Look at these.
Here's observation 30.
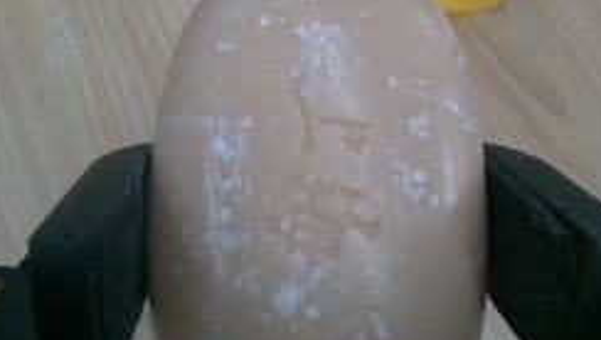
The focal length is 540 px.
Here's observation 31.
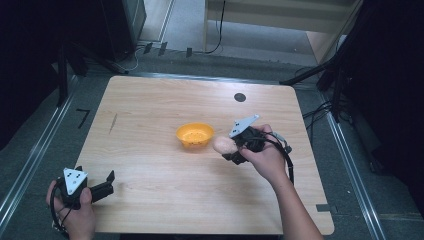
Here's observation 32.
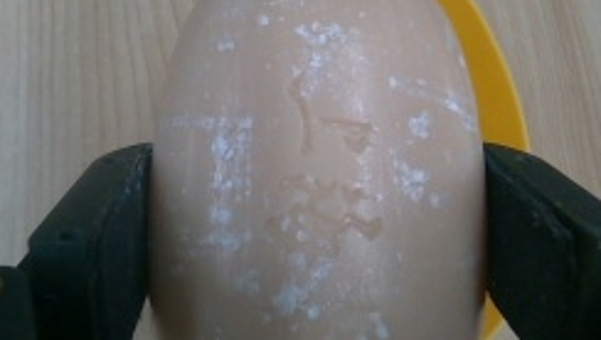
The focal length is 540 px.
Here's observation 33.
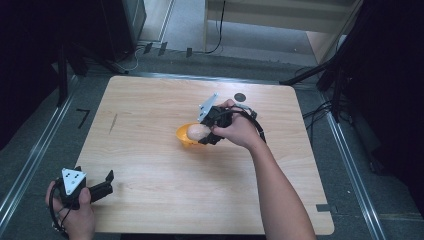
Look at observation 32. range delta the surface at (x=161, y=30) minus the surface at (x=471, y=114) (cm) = 11.4
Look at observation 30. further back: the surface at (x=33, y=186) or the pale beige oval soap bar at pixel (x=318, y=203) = surface at (x=33, y=186)
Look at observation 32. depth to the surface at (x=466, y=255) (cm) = 8.4
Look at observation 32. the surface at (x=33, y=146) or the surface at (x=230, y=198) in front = surface at (x=230, y=198)
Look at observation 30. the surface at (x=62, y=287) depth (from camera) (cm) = 6.5
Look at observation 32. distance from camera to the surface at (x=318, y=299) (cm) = 7.3
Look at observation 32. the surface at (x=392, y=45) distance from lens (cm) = 8.4
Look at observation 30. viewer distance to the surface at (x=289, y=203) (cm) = 7.6
